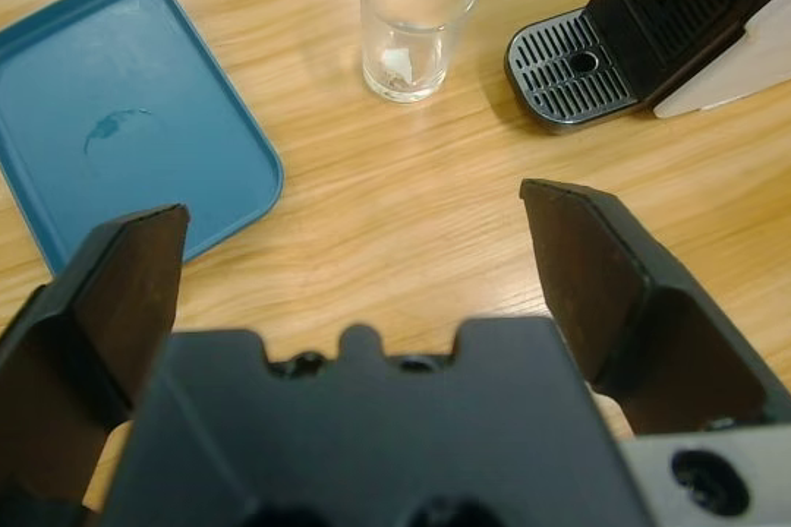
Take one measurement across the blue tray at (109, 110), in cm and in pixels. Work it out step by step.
True size ~ 17.2 cm
Edge pixels: (11, 189), (225, 76)
Apparent size = sqrt((225 - 11)**2 + (189 - 76)**2) = 242 px
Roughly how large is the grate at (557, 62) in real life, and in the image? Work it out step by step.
True size ~ 8.1 cm
Edge pixels: (534, 24), (591, 118)
Apparent size = sqrt((591 - 534)**2 + (118 - 24)**2) = 110 px
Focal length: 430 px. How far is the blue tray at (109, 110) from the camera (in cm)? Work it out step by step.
Distance from the camera = focal length * true size / apparent size = 430 * 17.2 / 242 = 30.6 cm
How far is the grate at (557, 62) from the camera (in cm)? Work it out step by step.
Distance from the camera = focal length * true size / apparent size = 430 * 8.1 / 110 = 31.7 cm
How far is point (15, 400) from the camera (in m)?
0.065
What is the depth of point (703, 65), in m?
0.262
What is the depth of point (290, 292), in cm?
29.9
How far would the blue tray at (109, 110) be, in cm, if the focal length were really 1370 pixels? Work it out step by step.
Distance from the camera = focal length * true size / apparent size = 1370 * 17.2 / 242 = 97.4 cm
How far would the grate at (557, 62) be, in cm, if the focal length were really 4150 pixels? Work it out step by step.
Distance from the camera = focal length * true size / apparent size = 4150 * 8.1 / 110 = 305.6 cm
